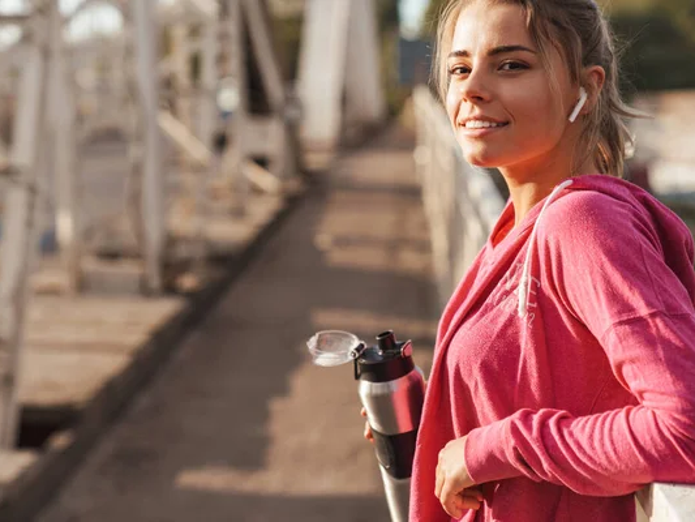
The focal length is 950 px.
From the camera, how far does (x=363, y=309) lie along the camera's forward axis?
7296 millimetres

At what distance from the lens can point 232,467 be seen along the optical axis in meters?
4.40

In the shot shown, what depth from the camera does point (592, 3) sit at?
1.36 meters

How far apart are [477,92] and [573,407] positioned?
0.47 meters

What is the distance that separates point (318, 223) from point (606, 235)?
33.9ft

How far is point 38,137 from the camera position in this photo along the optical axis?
4.02m

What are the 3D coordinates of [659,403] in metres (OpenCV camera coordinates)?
(0.36, 0.16, 1.08)

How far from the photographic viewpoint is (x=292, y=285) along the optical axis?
8.26 metres

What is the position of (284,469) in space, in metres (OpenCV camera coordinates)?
(-0.29, 0.97, 4.39)

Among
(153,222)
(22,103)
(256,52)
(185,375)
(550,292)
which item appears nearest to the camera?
(550,292)

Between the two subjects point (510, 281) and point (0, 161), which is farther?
point (0, 161)

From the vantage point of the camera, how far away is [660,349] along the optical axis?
1.08m

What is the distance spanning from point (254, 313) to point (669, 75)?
160 feet

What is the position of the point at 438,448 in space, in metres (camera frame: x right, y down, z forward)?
(0.14, 0.29, 1.47)

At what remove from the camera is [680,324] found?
3.56 feet

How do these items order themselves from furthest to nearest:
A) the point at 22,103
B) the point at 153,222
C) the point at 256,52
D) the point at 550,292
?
1. the point at 256,52
2. the point at 153,222
3. the point at 22,103
4. the point at 550,292

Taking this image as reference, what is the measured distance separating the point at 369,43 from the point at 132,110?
2279 cm

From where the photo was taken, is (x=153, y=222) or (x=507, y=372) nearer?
(x=507, y=372)

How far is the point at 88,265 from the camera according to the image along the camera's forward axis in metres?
7.04

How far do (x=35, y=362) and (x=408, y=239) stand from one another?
573 cm

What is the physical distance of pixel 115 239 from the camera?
7.24 m

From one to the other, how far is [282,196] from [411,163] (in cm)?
640

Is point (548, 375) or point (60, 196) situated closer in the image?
point (548, 375)
